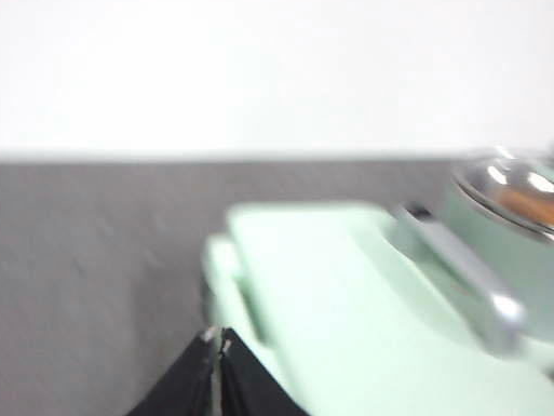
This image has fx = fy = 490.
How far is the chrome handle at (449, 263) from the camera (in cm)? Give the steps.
True span: about 13.3 cm
Edge pixels: (399, 208), (516, 337)
Span in pixels = sqrt((516 - 399)^2 + (337 - 208)^2) = 174 px
Depth = focal length * true span / span in pixels = 490 * 13.3 / 174 = 37.5 cm
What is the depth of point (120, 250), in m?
0.542
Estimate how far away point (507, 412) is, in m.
0.277
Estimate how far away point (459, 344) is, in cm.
31.9
